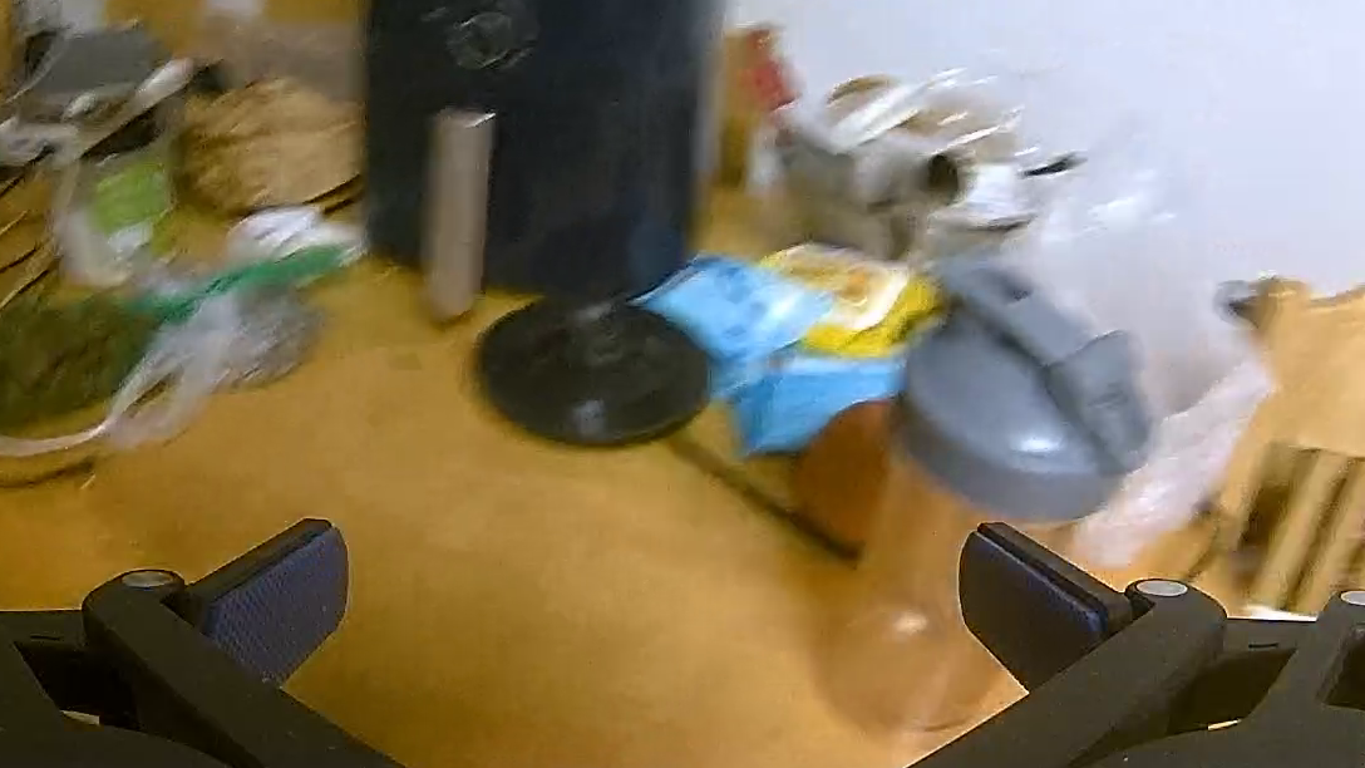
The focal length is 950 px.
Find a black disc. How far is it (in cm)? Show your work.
Position in the image: (586, 375)
Endpoints: (476, 371), (707, 375)
Size in pixels = sqrt((707 - 476)^2 + (375 - 371)^2) = 231 px
Real size: about 14.1 cm
Depth = focal length * real size / size in pixels = 950 * 14.1 / 231 = 58.0 cm
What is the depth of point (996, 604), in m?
0.116
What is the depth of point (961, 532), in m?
0.310
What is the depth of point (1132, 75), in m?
0.838
